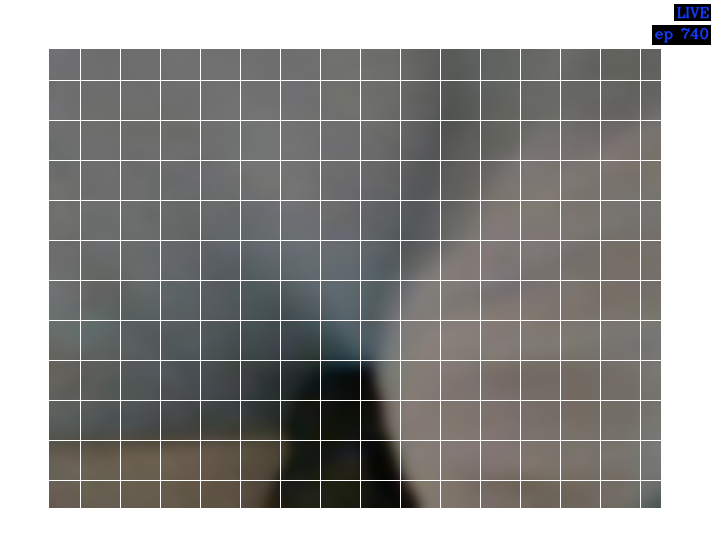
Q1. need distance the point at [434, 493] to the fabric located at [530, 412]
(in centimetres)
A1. Roughly 0.9 centimeters

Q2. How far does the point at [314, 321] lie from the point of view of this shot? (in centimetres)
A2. Roughly 8.0 centimeters

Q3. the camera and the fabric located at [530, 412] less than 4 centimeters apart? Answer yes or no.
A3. No

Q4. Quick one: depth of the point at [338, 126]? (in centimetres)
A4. Roughly 7.4 centimeters

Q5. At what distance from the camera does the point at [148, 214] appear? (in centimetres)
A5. Roughly 7.8 centimeters

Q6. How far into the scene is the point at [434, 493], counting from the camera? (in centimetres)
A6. Roughly 6.7 centimeters

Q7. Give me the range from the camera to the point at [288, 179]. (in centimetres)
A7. Roughly 7.6 centimeters

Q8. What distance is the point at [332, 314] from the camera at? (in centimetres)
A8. Roughly 8.0 centimeters

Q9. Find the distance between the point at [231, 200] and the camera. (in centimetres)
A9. Roughly 7.7 centimeters

